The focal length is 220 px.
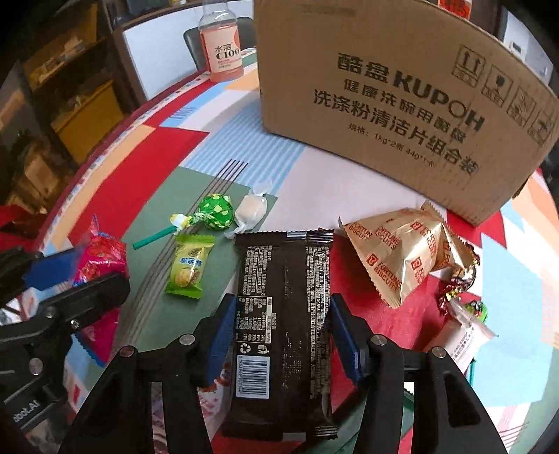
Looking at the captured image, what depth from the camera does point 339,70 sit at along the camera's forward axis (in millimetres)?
107

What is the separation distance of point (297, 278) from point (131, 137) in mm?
295

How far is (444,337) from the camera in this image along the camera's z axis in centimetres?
8.9

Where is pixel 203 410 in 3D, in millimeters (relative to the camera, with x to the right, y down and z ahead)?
(-45, 98, 89)

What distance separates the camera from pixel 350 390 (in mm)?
100

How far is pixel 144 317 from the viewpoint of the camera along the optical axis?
0.121 m

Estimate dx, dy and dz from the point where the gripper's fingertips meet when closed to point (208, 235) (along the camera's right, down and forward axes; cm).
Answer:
(-5.4, -4.1, 1.9)

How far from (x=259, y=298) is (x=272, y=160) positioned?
123 mm

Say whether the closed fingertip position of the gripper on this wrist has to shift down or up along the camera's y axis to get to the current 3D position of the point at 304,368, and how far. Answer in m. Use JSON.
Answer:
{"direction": "down", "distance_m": 0.027}

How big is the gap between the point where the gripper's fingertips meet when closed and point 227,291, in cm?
3.6

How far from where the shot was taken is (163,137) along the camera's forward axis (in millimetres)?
212

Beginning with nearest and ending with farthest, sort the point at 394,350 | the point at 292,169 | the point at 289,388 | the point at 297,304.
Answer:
1. the point at 394,350
2. the point at 289,388
3. the point at 297,304
4. the point at 292,169

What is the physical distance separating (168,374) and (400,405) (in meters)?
0.074

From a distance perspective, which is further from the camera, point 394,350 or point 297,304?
point 297,304

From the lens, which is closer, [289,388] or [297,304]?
[289,388]

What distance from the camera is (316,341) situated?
0.326 ft

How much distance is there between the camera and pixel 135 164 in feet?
0.635

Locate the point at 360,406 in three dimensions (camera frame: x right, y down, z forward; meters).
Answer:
(0.046, 0.097, 0.093)

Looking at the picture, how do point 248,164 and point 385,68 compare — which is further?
point 248,164

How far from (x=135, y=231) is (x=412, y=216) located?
0.211 m

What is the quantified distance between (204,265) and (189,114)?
22.5 centimetres

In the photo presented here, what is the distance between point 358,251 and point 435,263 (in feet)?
0.175

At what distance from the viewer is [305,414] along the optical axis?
0.261 ft

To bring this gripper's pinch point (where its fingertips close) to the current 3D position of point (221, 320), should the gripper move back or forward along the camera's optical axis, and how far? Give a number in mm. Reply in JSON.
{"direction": "back", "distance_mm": 39}

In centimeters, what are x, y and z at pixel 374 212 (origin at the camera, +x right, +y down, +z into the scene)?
(7.0, -2.1, 15.3)

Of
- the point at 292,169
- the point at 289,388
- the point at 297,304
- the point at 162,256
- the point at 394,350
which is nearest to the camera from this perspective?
the point at 394,350

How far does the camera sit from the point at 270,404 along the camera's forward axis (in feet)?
0.270
